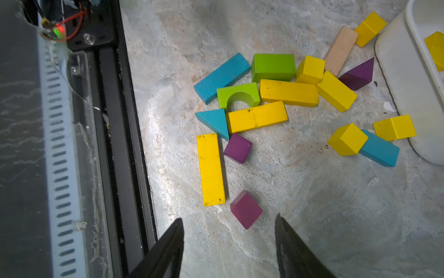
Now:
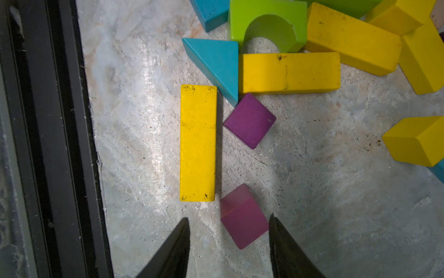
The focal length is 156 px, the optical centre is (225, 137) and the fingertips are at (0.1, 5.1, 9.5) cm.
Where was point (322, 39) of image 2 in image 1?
[271, 95]
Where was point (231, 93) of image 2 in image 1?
[225, 135]
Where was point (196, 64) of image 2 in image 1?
[203, 123]
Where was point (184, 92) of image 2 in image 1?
[198, 139]
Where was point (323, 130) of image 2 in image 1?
[287, 146]
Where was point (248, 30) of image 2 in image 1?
[229, 101]
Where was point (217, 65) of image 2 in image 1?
[214, 122]
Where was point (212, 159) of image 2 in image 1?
[220, 176]
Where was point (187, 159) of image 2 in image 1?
[205, 178]
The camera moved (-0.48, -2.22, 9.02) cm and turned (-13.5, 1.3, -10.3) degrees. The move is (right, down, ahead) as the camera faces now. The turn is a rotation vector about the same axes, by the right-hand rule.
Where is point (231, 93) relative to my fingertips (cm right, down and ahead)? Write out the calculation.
Same point in image 1: (225, 135)
Lens distortion: small
With the camera's turn undone = (225, 135) rotated by (13.5, -1.3, 10.3) degrees = (225, 97)
Parallax in x = 225 − 231 = -6 px, too small to triangulate
Depth by eye ≈ 12.2 cm
Right of the camera ≈ 0.5 cm
Down from the camera ≈ -3.2 cm
Offset = (right, down, depth) − fingertips = (0.5, -3.2, 12.2) − (0.1, 5.1, 9.5) = (0.4, -8.3, 2.7) cm
Between the fingers? no
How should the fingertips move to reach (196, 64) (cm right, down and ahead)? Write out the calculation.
Same point in image 1: (203, 123)
Lens distortion: small, but non-square pixels can throw off triangulation
Depth by eye ≈ 13.5 cm
Right of the camera ≈ -2.5 cm
Down from the camera ≈ -5.9 cm
Offset = (right, down, depth) − fingertips = (-2.5, -5.9, 13.5) − (0.1, 5.1, 9.5) = (-2.6, -11.0, 4.0) cm
Between the fingers? no
